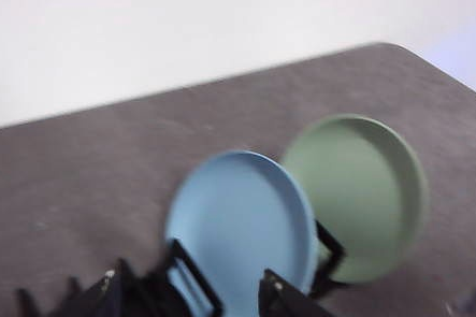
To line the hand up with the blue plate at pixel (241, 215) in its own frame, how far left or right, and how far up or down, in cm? right by 5.5 centimetres, down by 14.3 centimetres
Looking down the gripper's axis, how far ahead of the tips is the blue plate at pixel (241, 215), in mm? about 377 millimetres
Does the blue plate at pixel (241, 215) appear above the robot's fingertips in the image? yes
